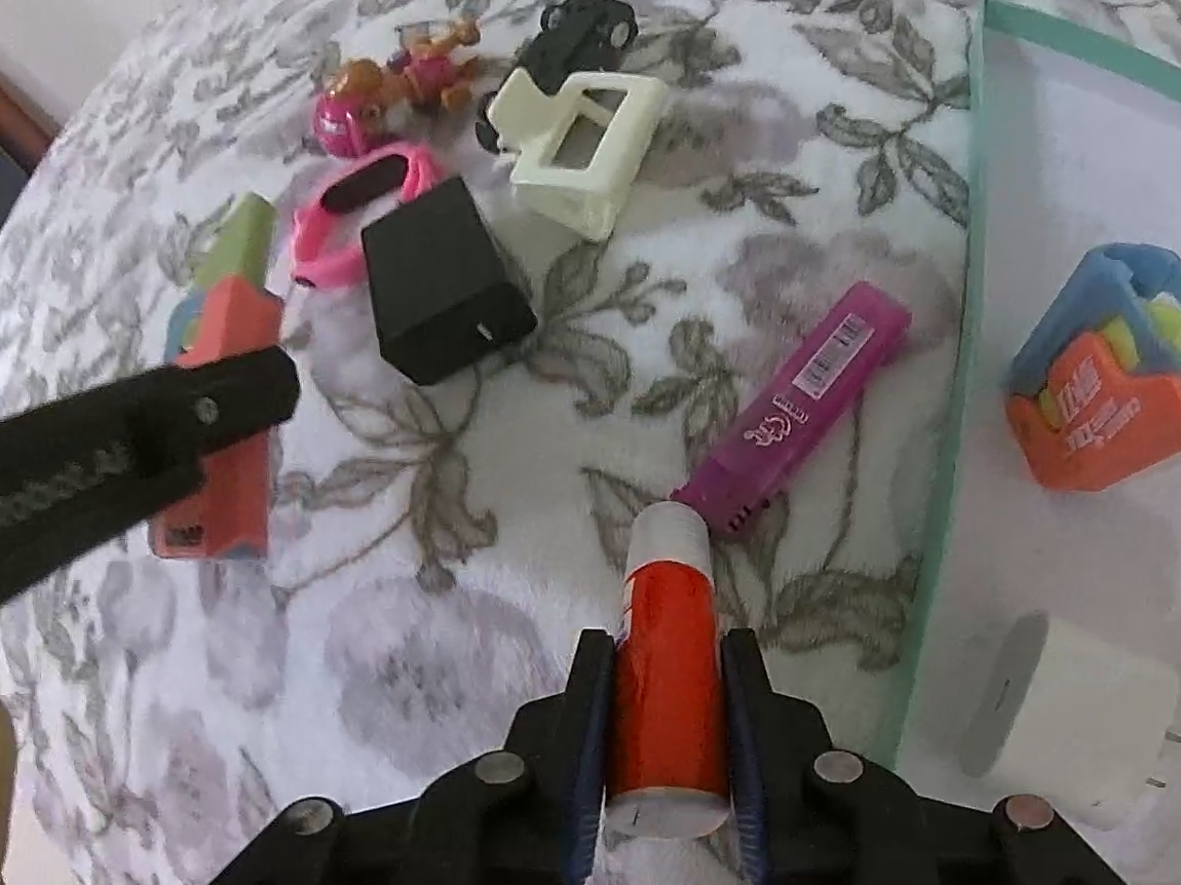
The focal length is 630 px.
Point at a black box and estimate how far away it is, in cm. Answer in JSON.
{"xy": [442, 282], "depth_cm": 15.8}
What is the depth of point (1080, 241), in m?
0.160
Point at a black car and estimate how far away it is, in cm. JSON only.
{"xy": [581, 32], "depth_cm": 18.3}
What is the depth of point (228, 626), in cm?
17.9
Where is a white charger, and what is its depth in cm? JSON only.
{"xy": [1070, 714], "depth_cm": 10.7}
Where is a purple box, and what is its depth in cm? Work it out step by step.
Pixel: (792, 405)
Endpoints: (767, 384), (826, 435)
Size in pixels = √((826 − 767)² + (435 − 384)²) = 78 px
True size ≈ 2.0 cm
Depth = focal length × true size / size in pixels = 630 × 2.0 / 78 = 16.2 cm
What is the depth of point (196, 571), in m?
0.186
